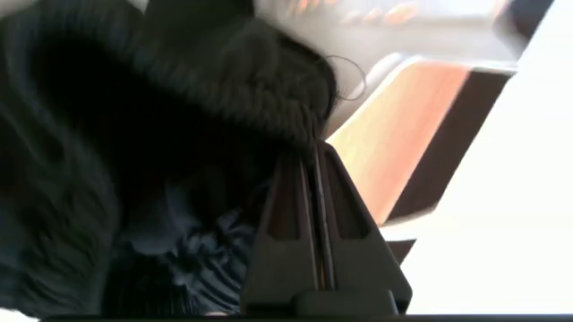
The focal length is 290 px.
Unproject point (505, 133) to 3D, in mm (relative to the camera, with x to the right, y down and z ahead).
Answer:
(403, -53, 524)

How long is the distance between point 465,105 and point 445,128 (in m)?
0.06

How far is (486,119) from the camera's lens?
555 mm

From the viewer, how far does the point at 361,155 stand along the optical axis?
1.904ft

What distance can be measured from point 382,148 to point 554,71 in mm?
314

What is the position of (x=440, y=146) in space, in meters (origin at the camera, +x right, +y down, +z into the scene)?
(0.324, -0.034, 0.604)

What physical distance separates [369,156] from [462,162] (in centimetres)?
18.1

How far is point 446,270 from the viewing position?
53.2cm

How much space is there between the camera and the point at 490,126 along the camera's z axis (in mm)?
546

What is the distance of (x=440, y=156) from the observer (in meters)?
0.60

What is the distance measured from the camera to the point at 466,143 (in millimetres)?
570

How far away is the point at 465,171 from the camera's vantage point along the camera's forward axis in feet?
1.83

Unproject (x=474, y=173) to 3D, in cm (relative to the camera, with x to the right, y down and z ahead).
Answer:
(36.0, 2.2, 54.5)

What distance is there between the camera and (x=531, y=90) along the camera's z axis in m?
0.51

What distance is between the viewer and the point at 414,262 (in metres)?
0.58

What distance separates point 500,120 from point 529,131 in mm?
51

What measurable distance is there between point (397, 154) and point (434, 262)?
0.730 feet
